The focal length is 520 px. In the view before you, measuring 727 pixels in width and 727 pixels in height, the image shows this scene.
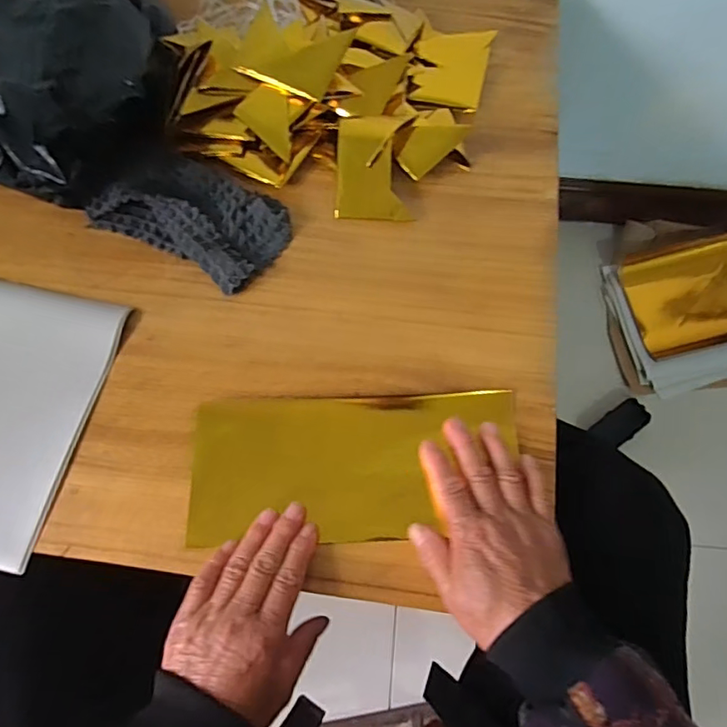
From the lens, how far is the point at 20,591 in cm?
38.6

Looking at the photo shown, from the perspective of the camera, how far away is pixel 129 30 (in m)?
0.47

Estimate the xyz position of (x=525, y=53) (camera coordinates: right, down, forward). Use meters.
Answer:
(0.170, -0.326, 0.528)

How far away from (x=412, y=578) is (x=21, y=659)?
277 mm

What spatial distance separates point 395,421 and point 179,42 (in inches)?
17.25

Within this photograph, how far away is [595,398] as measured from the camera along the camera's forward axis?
876mm

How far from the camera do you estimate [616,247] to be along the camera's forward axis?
0.97m

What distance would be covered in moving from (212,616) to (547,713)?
207 mm

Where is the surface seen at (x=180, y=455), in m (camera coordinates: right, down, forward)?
(-0.143, 0.072, 0.414)

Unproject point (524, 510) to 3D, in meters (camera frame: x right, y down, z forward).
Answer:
(0.115, 0.104, 0.368)

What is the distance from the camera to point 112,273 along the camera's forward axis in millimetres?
466

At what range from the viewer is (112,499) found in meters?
0.40

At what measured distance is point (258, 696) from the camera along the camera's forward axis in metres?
0.33

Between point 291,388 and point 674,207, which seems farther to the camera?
point 674,207

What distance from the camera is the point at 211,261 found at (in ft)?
1.48

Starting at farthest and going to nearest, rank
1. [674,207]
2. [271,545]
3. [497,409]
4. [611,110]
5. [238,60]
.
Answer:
[674,207] → [611,110] → [238,60] → [497,409] → [271,545]

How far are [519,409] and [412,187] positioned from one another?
23.0 cm

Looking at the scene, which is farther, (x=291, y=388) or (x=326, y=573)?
(x=291, y=388)

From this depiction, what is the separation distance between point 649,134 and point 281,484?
0.83 meters

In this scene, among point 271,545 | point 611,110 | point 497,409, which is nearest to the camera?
point 271,545

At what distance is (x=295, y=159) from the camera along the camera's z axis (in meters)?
0.49

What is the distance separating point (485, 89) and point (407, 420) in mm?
353
